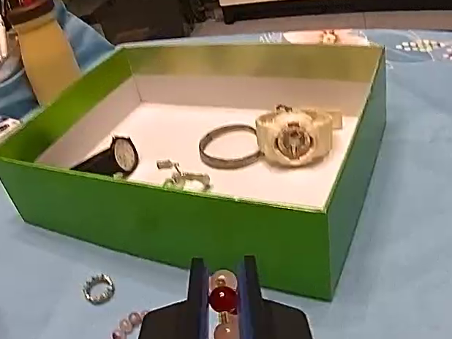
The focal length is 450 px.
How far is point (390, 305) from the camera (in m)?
0.240
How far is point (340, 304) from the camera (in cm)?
24.9
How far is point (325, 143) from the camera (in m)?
0.356
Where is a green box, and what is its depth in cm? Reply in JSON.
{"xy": [299, 246], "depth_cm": 23.2}
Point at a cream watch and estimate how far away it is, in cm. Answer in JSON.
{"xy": [291, 137], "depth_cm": 35.0}
